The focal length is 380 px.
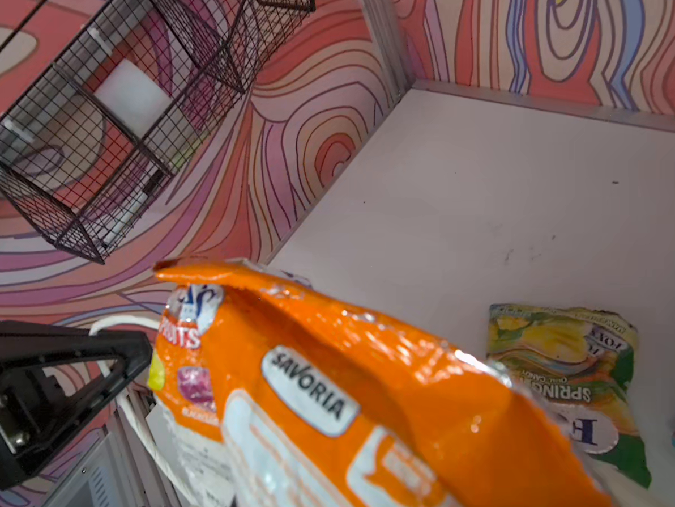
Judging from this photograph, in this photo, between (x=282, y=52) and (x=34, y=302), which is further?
(x=282, y=52)

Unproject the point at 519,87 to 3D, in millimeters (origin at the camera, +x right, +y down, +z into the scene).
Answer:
(267, -232, 617)

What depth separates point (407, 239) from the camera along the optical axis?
1.812ft

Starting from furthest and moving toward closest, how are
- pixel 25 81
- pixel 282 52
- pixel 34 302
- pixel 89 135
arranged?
pixel 282 52 → pixel 34 302 → pixel 89 135 → pixel 25 81

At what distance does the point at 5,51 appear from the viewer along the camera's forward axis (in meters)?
0.37

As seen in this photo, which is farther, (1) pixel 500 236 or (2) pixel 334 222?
(2) pixel 334 222

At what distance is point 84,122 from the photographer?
42.7 centimetres

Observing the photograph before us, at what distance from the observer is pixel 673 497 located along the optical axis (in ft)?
1.08

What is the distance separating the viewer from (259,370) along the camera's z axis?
6.9 cm

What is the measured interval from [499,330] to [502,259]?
0.10 metres

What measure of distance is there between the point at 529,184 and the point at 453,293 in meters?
0.17

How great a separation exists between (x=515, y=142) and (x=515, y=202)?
3.84 inches

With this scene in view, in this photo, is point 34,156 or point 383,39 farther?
point 383,39

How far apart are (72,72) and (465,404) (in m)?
0.50

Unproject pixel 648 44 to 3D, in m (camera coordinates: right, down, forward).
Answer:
(0.339, -0.215, 0.475)

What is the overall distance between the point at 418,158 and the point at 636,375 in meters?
0.37

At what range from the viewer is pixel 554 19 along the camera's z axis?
0.52 m

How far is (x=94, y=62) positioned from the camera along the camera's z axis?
0.41m

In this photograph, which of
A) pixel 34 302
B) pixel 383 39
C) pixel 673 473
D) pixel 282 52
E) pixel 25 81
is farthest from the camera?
pixel 383 39

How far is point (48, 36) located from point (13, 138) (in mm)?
112

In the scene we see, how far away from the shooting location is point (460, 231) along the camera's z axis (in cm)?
52.5

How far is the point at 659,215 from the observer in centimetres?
44.1

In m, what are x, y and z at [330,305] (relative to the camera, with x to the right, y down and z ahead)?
(-0.002, 0.010, 0.075)
